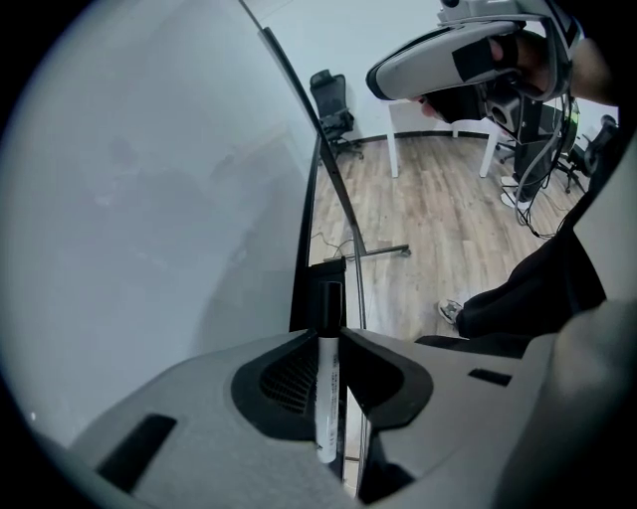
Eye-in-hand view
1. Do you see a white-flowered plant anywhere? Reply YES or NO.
NO.
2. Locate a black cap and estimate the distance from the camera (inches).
(x=330, y=302), 4.0 inches
